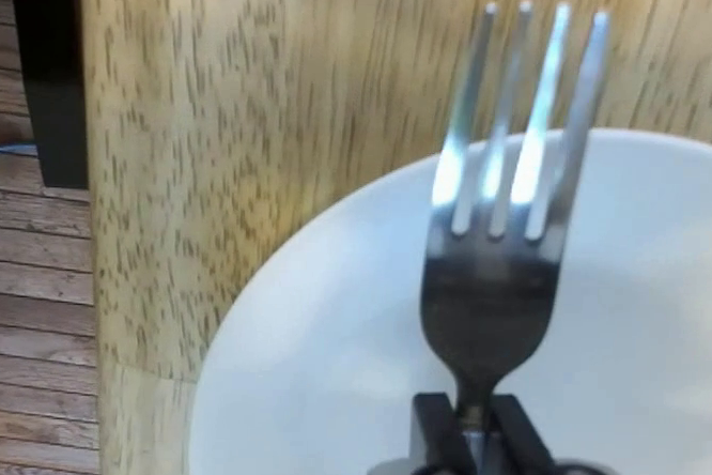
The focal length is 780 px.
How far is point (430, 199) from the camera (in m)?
0.166
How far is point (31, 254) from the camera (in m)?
1.253
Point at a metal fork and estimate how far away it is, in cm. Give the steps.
Pixel: (501, 205)
Opposite edges: (432, 198), (567, 229)
Size in the image = sqrt((567 - 432)^2 + (229 - 198)^2) = 139 px
True size ≈ 2.9 cm
Depth = focal length * true size / size in the image = 780 * 2.9 / 139 = 16.3 cm
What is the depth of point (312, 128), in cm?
17.2
